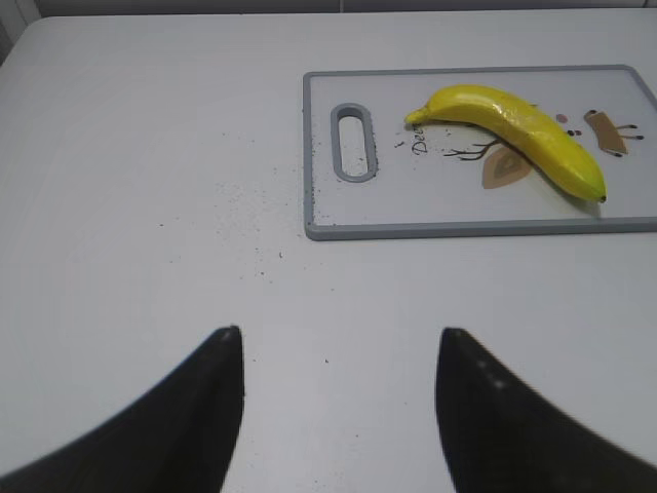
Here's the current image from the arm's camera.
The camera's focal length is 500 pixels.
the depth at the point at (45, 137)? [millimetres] It's roughly 503 mm from the lens.
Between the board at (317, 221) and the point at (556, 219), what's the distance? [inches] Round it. Straight line: 8 in.
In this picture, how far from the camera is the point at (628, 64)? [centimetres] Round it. About 55 cm from the camera.
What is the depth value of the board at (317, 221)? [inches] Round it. Somewhere near 17 in.
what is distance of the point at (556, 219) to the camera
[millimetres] The camera is 415 mm from the point at (556, 219).
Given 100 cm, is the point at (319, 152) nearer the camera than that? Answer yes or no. Yes.
